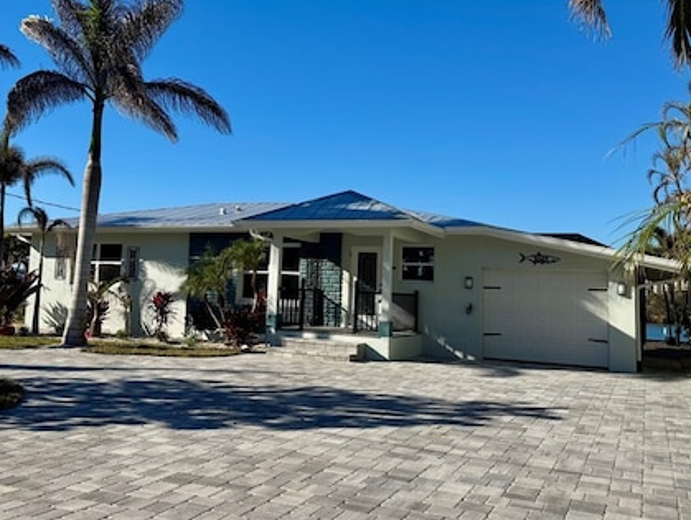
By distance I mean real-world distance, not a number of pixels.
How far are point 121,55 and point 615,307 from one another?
12.4 metres

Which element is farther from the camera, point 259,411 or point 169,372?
point 169,372

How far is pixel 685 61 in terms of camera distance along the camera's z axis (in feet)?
22.1

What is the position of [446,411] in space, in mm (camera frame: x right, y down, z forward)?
(1299, 1969, 8856)

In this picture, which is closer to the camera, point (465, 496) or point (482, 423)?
point (465, 496)

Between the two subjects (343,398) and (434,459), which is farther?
(343,398)

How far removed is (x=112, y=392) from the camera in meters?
9.12

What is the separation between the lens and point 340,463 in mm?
6035

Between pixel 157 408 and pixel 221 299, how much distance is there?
9.31 metres

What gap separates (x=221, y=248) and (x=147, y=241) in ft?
8.50

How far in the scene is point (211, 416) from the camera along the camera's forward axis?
7.80 meters

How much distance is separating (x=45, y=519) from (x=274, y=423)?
3596mm

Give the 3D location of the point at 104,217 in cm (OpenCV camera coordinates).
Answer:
(-759, -134, 2007)

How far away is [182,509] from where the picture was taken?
457 centimetres

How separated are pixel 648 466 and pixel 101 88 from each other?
13152 millimetres

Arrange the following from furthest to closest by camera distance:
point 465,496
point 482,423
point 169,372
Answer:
point 169,372 → point 482,423 → point 465,496

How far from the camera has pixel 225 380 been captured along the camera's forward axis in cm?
1076

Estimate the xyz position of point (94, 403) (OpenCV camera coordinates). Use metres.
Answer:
(-3.17, 1.81, 8.22)

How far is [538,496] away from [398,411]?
3400 millimetres

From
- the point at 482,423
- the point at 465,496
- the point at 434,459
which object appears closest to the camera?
the point at 465,496

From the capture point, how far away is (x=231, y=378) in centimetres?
1099

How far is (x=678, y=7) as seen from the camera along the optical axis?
21.1 ft

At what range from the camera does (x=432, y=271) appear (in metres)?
16.2
